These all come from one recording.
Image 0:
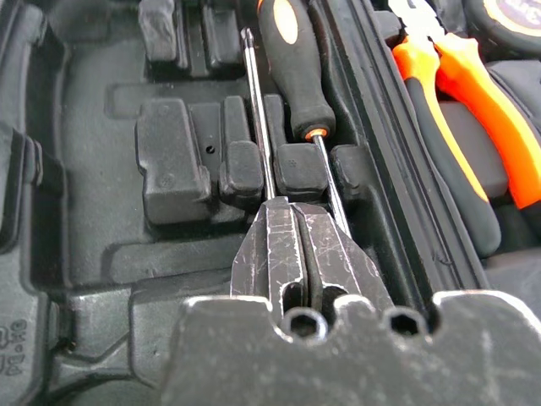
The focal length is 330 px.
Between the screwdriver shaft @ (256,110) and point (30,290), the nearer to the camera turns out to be point (30,290).
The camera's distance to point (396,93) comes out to 135 mm.
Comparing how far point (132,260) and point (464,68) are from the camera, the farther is point (464,68).
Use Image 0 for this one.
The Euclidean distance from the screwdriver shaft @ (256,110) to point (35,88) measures 84 mm.
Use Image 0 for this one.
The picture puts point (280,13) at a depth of 147 mm.
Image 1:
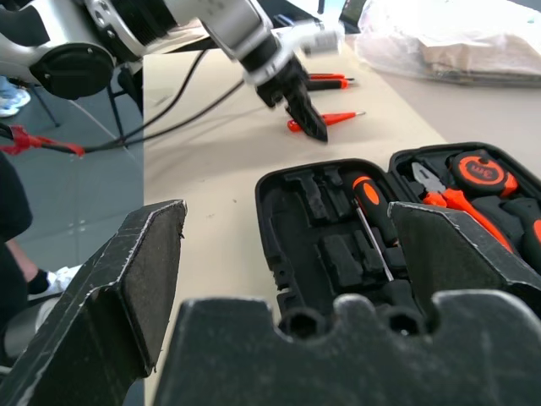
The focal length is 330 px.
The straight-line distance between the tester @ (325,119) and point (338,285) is 258 mm.
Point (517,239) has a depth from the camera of 299 mm.
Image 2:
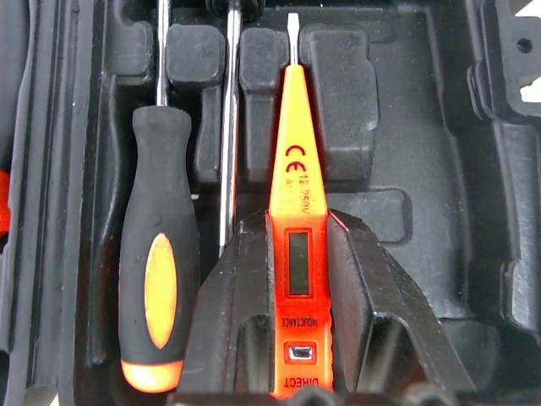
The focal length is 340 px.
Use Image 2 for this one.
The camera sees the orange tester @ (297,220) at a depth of 93 mm.
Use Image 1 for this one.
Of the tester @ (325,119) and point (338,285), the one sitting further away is the tester @ (325,119).
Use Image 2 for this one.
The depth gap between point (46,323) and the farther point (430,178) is 26 mm.
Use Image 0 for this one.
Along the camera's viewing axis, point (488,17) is 167 mm out.
